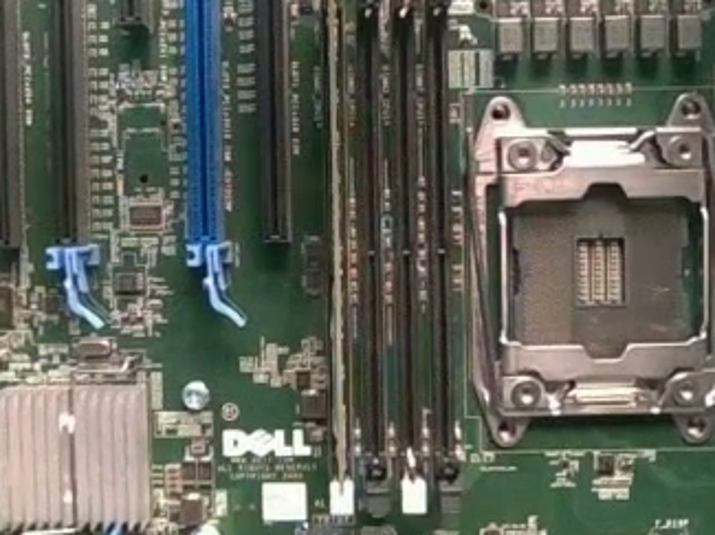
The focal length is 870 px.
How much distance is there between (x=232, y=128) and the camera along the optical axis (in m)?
0.262

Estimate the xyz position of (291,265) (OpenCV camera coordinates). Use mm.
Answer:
(-20, -1, 265)

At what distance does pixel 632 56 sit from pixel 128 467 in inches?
7.74

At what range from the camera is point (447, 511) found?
0.269 metres

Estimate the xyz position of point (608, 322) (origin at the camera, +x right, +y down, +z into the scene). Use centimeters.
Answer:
(7.5, 1.6, 26.5)

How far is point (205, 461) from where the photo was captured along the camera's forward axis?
0.267 metres

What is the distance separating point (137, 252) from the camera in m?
0.264

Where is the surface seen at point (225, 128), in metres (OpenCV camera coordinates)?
(-0.040, -0.042, 0.262)

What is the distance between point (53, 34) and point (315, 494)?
0.161m

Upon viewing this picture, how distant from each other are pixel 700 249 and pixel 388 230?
3.69 inches

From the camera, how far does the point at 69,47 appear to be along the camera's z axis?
25.2 cm

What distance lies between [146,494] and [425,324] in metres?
0.100

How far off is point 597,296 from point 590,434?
0.140ft

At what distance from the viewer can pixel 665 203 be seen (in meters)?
0.263

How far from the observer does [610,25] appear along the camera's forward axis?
0.843 feet

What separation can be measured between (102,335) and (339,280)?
0.248ft

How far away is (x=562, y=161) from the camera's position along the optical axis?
10.18 inches

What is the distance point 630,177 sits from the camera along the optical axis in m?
0.257
